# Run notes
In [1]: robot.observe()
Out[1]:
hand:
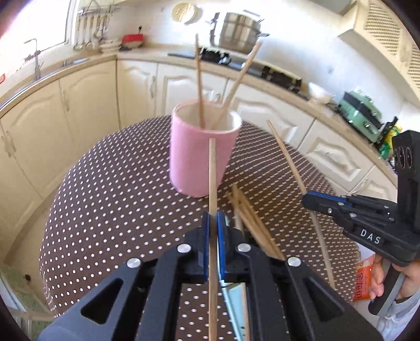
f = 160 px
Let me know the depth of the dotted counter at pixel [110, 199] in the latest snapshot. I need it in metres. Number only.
0.191
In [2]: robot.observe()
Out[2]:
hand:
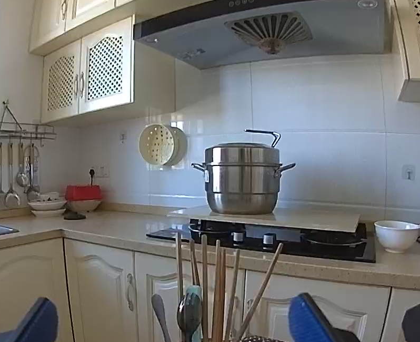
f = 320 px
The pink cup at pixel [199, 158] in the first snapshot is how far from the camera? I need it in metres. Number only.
0.174
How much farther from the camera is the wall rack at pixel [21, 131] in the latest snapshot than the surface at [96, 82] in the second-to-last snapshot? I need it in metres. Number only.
0.874
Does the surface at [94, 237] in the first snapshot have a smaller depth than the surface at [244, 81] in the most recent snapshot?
yes
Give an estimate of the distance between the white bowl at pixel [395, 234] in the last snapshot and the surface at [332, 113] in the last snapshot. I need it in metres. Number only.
0.631
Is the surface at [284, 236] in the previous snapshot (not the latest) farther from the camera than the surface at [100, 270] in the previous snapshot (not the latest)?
yes
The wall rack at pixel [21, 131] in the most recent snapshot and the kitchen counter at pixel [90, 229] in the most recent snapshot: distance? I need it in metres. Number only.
0.830
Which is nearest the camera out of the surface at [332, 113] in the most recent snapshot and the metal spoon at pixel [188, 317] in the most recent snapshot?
metal spoon at pixel [188, 317] in the most recent snapshot
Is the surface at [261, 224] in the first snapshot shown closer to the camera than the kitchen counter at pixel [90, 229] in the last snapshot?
yes
